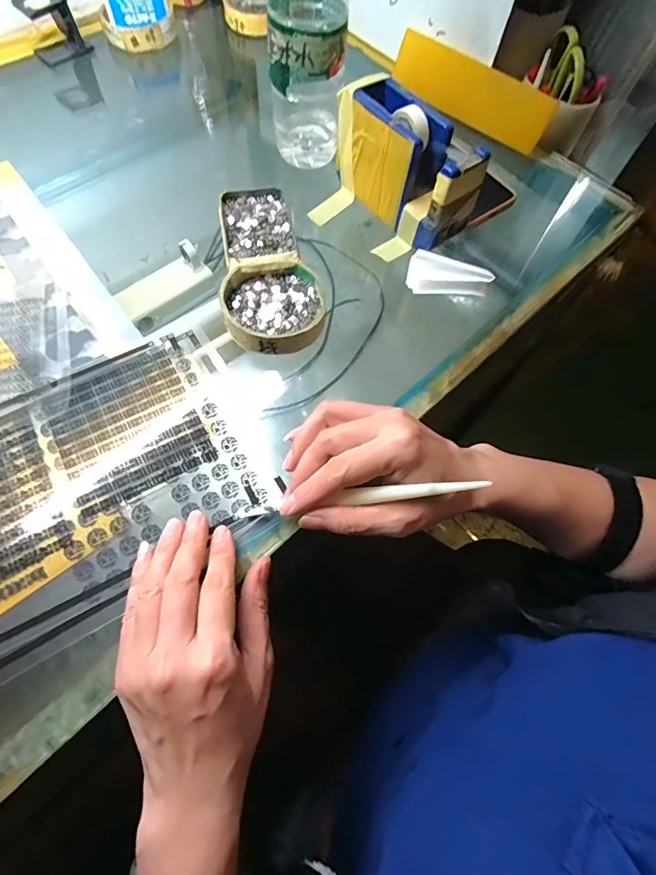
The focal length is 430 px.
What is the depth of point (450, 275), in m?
0.360
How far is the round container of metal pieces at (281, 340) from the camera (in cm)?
34.2
